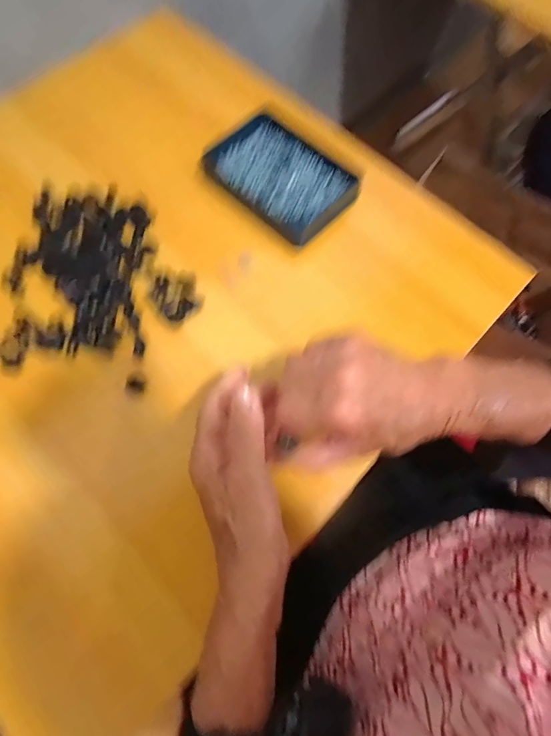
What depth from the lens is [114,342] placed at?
0.370 m

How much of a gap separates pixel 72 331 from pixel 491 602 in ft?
1.303

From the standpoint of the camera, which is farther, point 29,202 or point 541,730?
point 29,202

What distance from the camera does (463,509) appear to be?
37.2 centimetres

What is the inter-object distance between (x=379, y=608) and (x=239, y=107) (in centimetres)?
51.1

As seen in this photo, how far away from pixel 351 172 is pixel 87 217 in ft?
0.952

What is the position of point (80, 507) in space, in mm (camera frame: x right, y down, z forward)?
(-162, 116, 324)

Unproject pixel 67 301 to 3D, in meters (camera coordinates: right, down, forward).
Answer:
(-0.201, -0.064, 0.379)

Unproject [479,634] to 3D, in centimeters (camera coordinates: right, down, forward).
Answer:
(12.4, 16.2, 23.8)

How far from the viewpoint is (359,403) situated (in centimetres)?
24.2

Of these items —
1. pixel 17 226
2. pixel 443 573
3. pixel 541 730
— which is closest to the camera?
pixel 541 730

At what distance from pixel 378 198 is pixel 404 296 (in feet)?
0.389

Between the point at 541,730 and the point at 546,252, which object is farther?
the point at 546,252

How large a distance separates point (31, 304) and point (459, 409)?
0.390 metres

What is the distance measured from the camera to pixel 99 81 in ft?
1.555

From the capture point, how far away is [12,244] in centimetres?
40.5

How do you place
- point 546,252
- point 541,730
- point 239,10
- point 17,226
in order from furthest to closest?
point 546,252, point 239,10, point 17,226, point 541,730

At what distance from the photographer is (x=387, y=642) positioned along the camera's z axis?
271mm

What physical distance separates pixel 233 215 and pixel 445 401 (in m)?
0.286

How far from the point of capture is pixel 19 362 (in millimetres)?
360

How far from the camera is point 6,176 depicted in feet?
1.394

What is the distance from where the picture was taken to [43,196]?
1.379ft

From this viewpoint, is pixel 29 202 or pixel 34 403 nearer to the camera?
pixel 34 403
